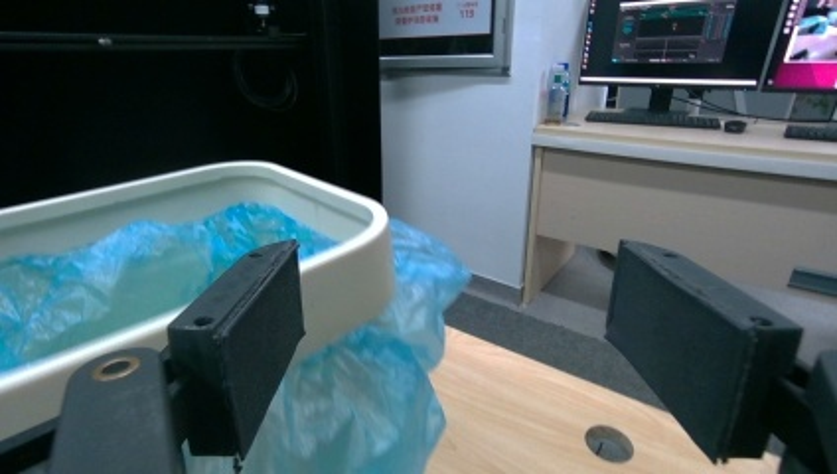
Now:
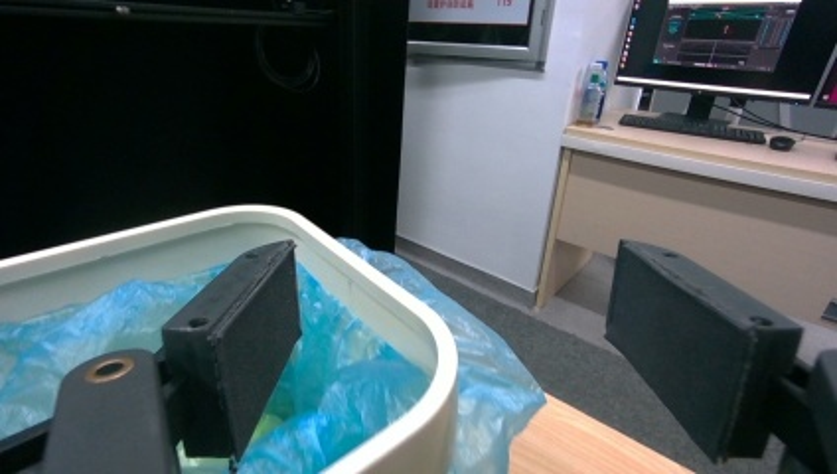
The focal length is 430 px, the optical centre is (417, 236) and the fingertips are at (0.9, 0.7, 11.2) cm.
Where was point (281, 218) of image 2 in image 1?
[263, 169]
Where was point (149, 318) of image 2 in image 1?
[156, 244]
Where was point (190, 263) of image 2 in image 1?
[187, 212]
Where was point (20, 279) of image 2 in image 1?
[46, 218]
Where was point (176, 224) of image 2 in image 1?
[172, 177]
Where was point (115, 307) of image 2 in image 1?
[129, 236]
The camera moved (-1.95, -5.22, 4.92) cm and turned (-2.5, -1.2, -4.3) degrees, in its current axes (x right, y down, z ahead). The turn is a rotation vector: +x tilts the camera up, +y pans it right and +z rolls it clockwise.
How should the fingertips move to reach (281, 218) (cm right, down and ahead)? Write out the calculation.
In image 1: (263, 169)
Lens distortion: small
Without the rotation = (263, 169) rotated by (2.5, 1.2, 4.3) degrees = (278, 139)
Shift in y = 139 − 218 = -79 px
Pixels from centre = 139 − 236 = -97 px
Depth = (focal length × move down − pixels from centre × move ahead) / shift = (430 × (-5.22) − (-97) × 4.92) / (-79) = (-2244.6 − (-477.24)) / (-79) = -1767.36 / (-79) = 22.4 cm
Right of the camera = (x − centre x) × depth / focal length = (281 − 417) × 22.4 / 430 = -7.1 cm
Down from the camera = (y − centre y) × depth / focal length = (218 − 236) × 22.4 / 430 = -0.9 cm
Offset = (right, down, depth) − fingertips = (-7.1, -0.9, 22.4) − (0.9, 0.7, 11.2) = (-8.0, -1.6, 11.2) cm
Between the fingers? no
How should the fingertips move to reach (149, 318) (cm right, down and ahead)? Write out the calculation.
In image 1: (156, 244)
Lens distortion: small
Without the rotation = (156, 244) rotated by (2.5, 1.2, 4.3) degrees = (169, 206)
Shift in y = 206 − 318 = -112 px
Pixels from centre = 206 − 236 = -30 px
Depth = (focal length × move down − pixels from centre × move ahead) / shift = (430 × (-5.22) − (-30) × 4.92) / (-112) = (-2244.6 − (-147.6)) / (-112) = -2097 / (-112) = 18.7 cm
Right of the camera = (x − centre x) × depth / focal length = (149 − 417) × 18.7 / 430 = -11.7 cm
Down from the camera = (y − centre y) × depth / focal length = (318 − 236) × 18.7 / 430 = 3.6 cm
Offset = (right, down, depth) − fingertips = (-11.7, 3.6, 18.7) − (0.9, 0.7, 11.2) = (-12.6, 2.9, 7.5) cm
Between the fingers? no
